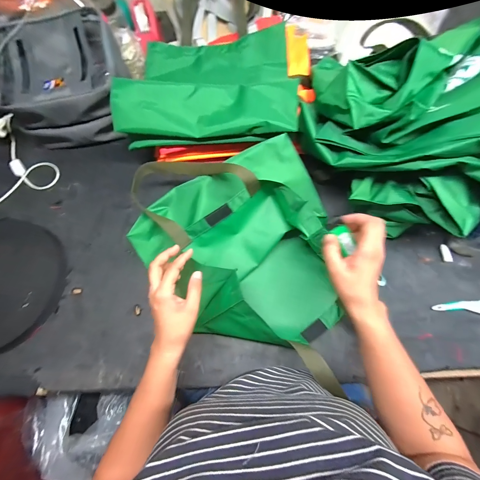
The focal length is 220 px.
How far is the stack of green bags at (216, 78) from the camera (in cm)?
52.4
